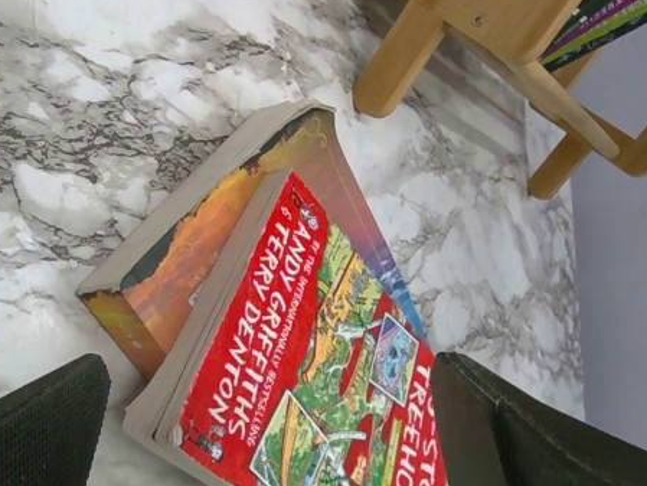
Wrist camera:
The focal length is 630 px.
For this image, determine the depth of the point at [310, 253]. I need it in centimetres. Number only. 27.8
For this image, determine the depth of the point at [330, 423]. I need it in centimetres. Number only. 27.6
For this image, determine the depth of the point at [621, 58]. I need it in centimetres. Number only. 85.8
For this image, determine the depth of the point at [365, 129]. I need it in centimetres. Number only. 41.8
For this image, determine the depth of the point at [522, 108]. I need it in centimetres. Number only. 69.7
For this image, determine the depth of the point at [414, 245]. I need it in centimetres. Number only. 45.5
